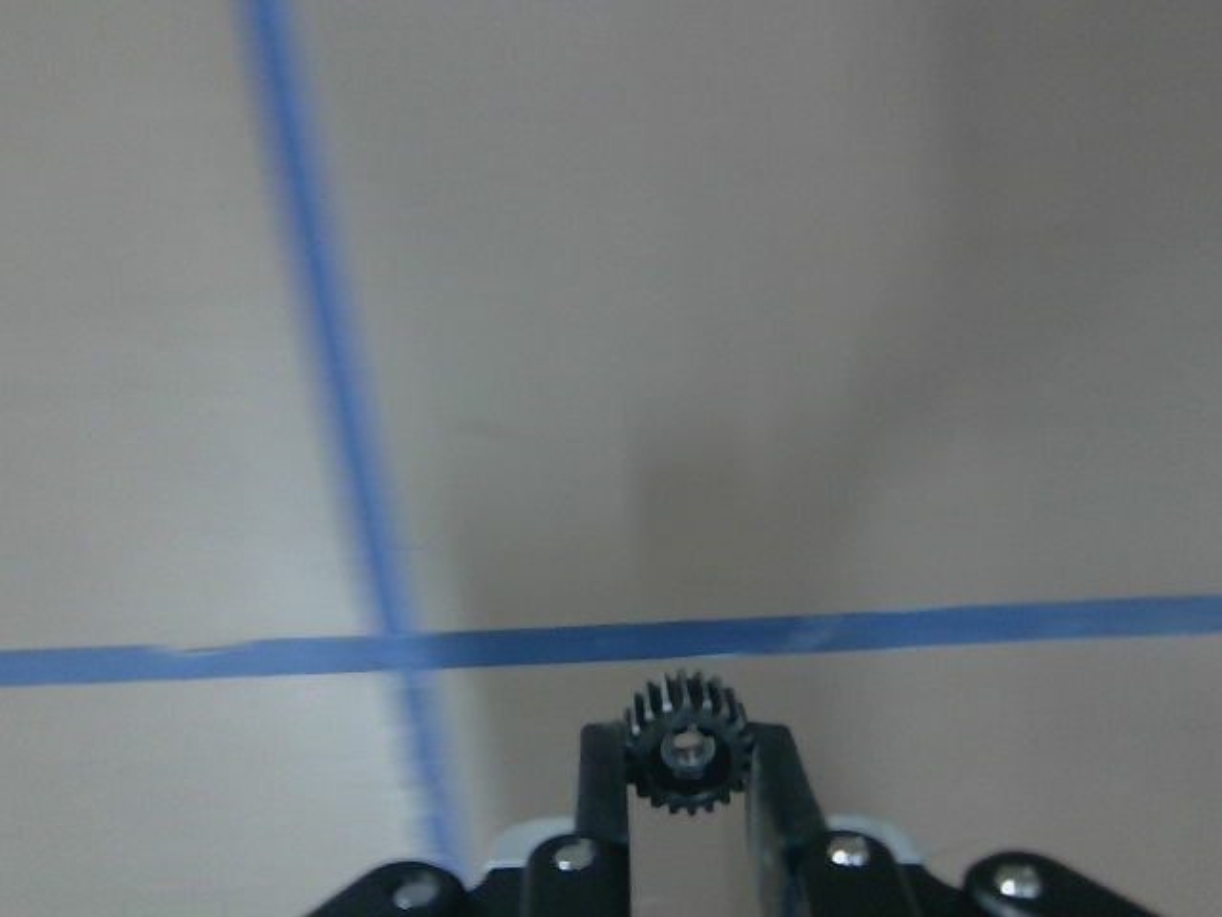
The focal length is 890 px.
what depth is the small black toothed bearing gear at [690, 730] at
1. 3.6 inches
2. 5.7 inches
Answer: 2
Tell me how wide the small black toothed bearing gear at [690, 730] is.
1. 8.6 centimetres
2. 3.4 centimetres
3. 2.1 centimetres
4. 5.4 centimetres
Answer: 3
